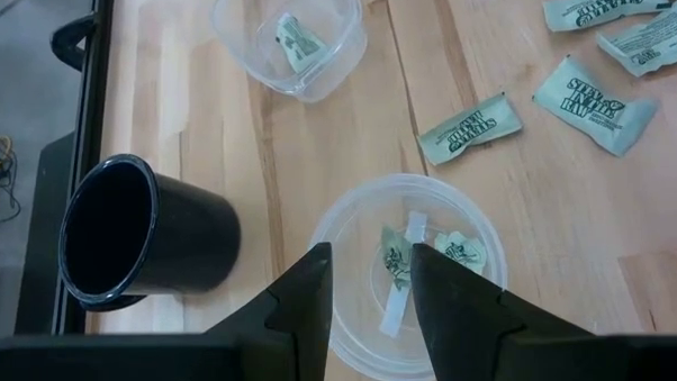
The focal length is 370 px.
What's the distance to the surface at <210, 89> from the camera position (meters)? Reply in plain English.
The surface at <210, 89> appears at a camera distance of 0.365 m.
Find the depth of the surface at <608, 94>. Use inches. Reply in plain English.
The depth of the surface at <608, 94> is 8.2 in.
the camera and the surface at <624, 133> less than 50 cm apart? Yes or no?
Yes.
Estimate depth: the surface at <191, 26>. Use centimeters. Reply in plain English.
The camera sees the surface at <191, 26> at a depth of 40.5 cm.
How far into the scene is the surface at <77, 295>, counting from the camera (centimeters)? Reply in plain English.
In this image, the depth of the surface at <77, 295> is roughly 23.7 cm.
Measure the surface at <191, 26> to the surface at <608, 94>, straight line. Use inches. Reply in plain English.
The vector from the surface at <191, 26> to the surface at <608, 94> has a length of 15.6 in.
